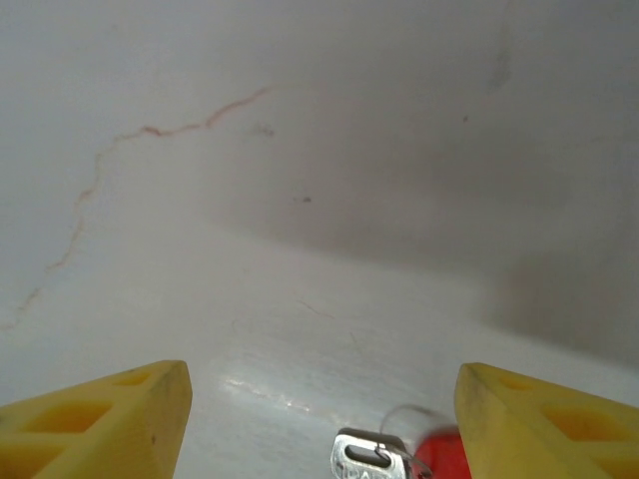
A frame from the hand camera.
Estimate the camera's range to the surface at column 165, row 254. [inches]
5.5 inches
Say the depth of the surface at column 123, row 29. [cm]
12.9 centimeters
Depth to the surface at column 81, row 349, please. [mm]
164 millimeters
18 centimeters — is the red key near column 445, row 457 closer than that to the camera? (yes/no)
yes
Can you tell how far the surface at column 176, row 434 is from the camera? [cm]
8.6 centimeters
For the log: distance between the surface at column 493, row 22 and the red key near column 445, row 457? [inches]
4.7 inches
